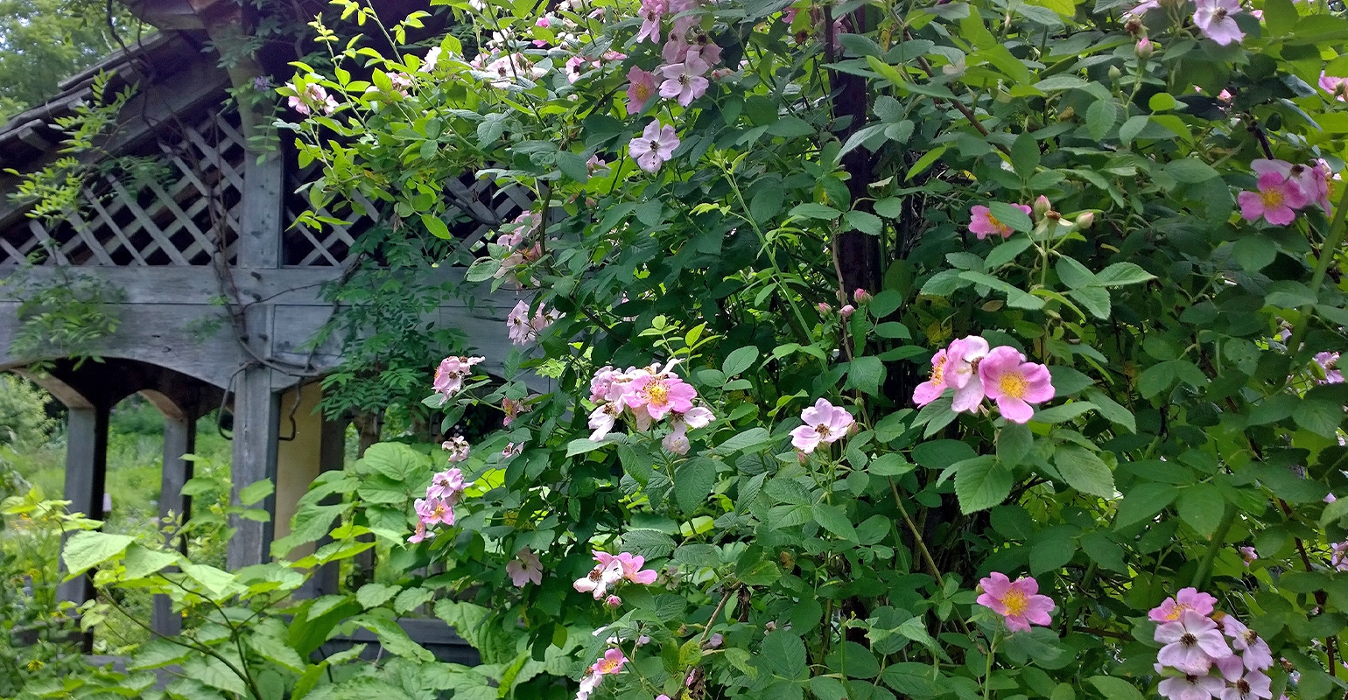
Q1. Work out how far the flower cluster at (x=987, y=379) is from the camera's viewpoint.
A. 3.59 metres
B. 6.16 metres
C. 2.10 metres
D. 1.22 metres
A1. D

